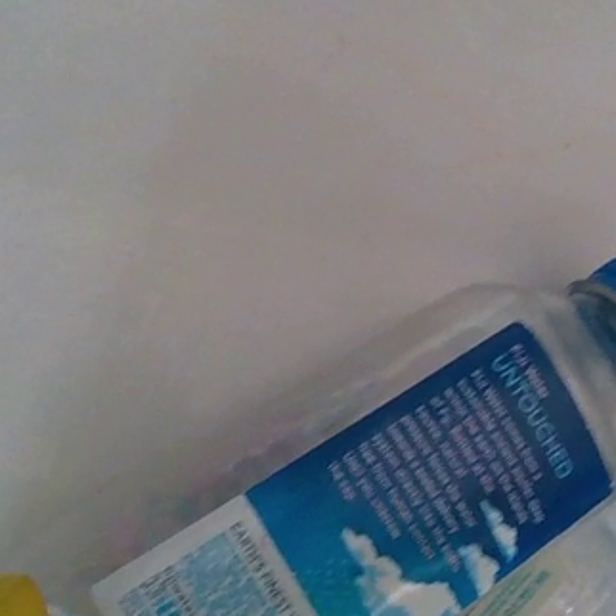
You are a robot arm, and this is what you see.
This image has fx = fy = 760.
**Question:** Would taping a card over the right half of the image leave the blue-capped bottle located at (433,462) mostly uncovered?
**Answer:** No.

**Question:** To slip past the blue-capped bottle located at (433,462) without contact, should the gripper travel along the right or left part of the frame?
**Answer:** Left.

